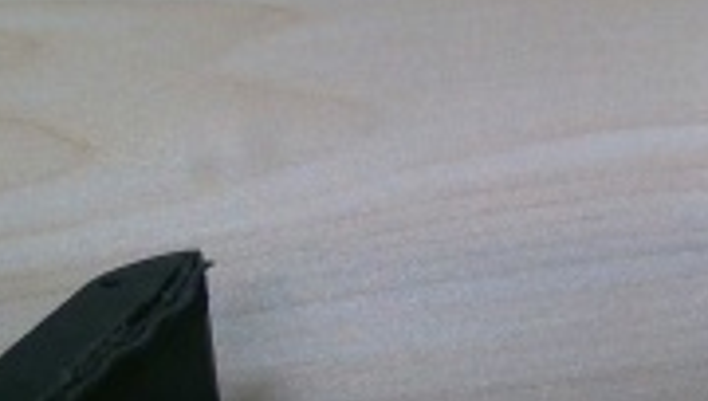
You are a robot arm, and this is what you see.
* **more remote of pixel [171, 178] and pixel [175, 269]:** pixel [171, 178]
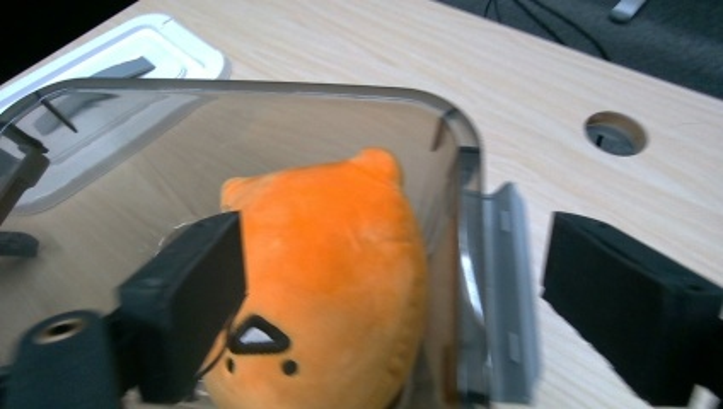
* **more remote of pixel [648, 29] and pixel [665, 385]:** pixel [648, 29]
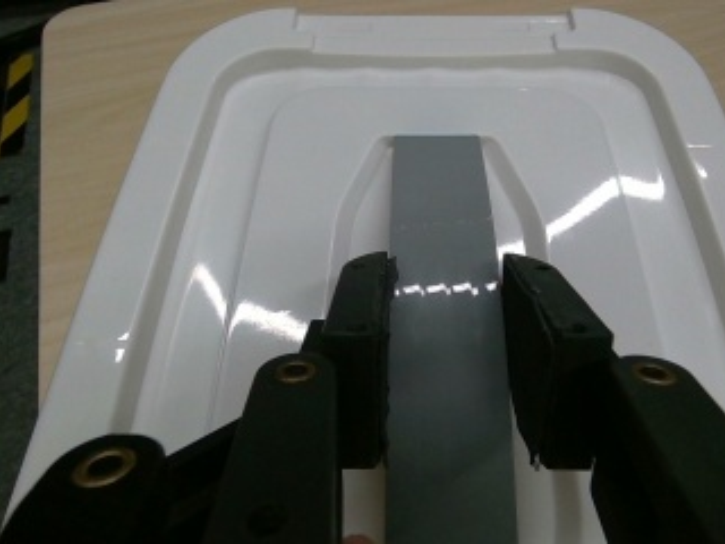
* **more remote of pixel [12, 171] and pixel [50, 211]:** pixel [12, 171]
